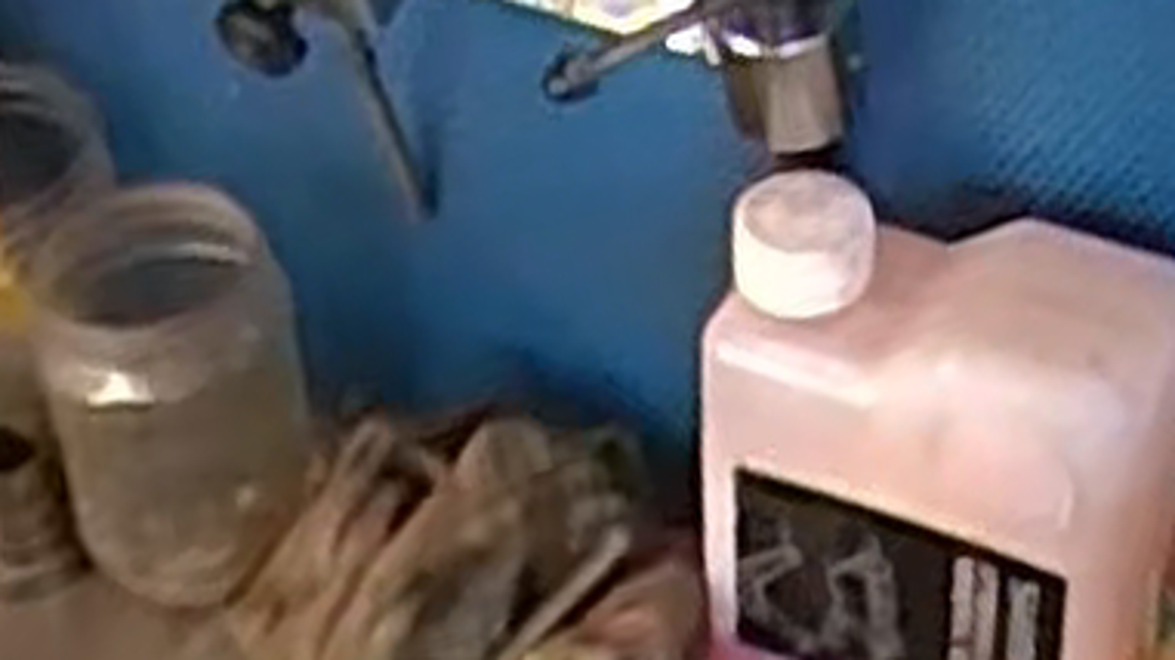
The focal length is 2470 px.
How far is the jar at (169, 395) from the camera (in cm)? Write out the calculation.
Edges: (140, 184), (210, 607)
Actual size ≈ 13.1 cm
Apparent size = √((210 - 140)² + (607 - 184)²) = 429 px
Depth = focal length · actual size / apparent size = 2470 · 13.1 / 429 = 75.4 cm
